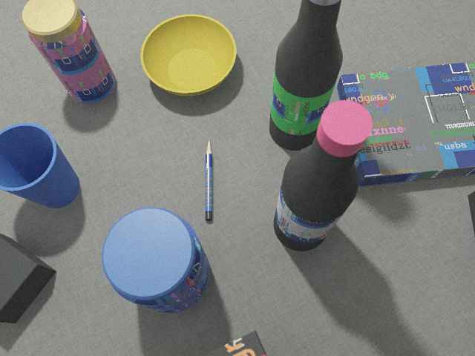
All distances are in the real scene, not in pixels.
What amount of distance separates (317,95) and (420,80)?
0.184 metres

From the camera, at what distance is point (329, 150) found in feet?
0.838

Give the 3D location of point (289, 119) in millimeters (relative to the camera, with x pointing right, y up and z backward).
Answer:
(54, 61, -431)

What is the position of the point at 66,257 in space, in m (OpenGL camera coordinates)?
(-0.186, -0.087, -0.455)

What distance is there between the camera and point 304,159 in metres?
0.303

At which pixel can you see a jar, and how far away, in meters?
(156,260), 0.331 meters

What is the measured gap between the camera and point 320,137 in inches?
10.09

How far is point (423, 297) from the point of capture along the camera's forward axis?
16.98 inches

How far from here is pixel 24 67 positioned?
54.8 cm

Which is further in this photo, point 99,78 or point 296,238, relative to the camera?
point 99,78

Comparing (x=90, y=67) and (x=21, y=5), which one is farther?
(x=21, y=5)

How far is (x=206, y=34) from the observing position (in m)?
0.540

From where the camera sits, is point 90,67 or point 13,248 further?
point 90,67

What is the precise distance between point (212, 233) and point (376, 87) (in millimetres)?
258

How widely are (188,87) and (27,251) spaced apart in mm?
265

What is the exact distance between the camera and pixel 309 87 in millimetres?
373

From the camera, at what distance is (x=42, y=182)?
1.306 ft

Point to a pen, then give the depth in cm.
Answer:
(208, 185), 47.3 cm

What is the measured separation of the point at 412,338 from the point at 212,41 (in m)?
0.414
